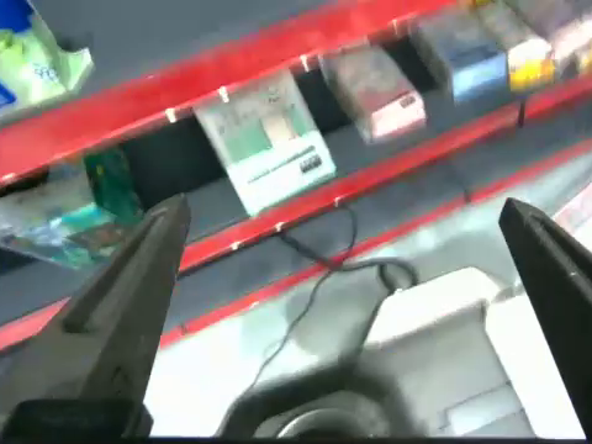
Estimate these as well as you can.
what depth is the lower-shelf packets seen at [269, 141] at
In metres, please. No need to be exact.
0.68
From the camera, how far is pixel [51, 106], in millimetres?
340
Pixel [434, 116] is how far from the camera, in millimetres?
777
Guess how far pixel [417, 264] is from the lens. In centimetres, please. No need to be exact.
119
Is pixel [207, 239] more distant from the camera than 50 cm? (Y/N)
Y.
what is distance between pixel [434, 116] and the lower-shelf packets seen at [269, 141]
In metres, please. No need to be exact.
0.33
